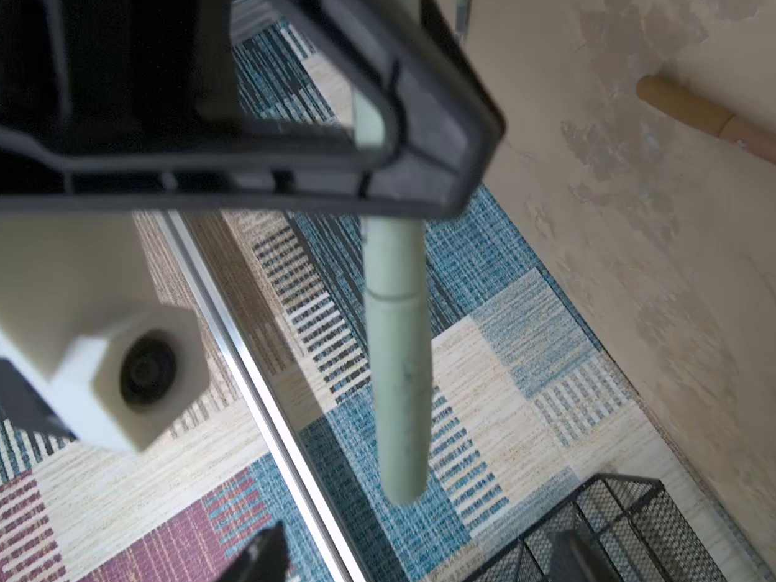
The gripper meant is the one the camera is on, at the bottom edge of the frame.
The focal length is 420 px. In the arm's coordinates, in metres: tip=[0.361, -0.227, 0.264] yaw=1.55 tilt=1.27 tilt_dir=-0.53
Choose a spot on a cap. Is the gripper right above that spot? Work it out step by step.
Cap: pixel (399, 392)
Where the gripper would land: right of the image
Gap right in the image: about -0.031 m
Gap up in the image: about 0.011 m
Image right, in the arm's axes = (cos(yaw), sin(yaw)) = (cos(1.55), sin(1.55)) = (0.021, 1.000)
Image up, in the arm's axes = (-sin(yaw), cos(yaw)) = (-1.000, 0.021)
Move = gap right * image right + gap up * image up = -0.031 * (0.021, 1.000) + 0.011 * (-1.000, 0.021) = (-0.012, -0.031) m
Goal = tip + move = (0.361, -0.227) + (-0.012, -0.031) = (0.349, -0.258) m
Length of the move = sqrt((-0.012)^2 + (-0.031)^2) = 0.033 m
Lined up (within 0.02 m)? 0.033 >= 0.02, so no
